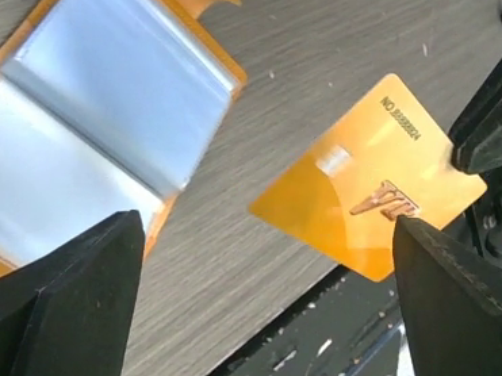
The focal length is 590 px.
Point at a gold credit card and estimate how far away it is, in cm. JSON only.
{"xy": [374, 175], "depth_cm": 17.2}
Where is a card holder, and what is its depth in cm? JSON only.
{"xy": [71, 139], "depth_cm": 24.5}
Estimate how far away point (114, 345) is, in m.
0.12
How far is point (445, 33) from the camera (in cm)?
46.0
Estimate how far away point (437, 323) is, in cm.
10.5
